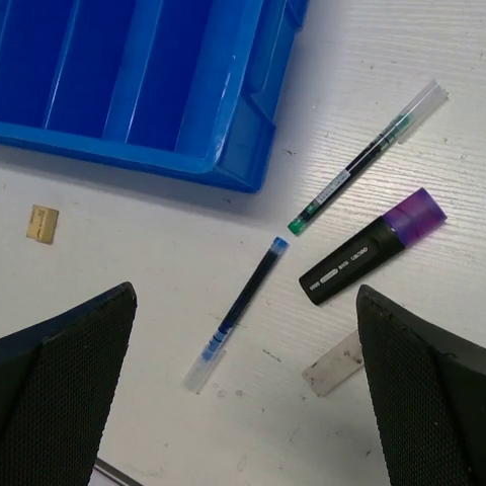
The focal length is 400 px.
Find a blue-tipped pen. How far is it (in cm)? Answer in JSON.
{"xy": [240, 310], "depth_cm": 30.6}
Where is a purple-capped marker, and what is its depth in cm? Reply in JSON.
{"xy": [373, 248], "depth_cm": 26.2}
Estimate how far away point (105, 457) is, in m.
0.345
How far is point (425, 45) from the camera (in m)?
0.274
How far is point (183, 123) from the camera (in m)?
0.332
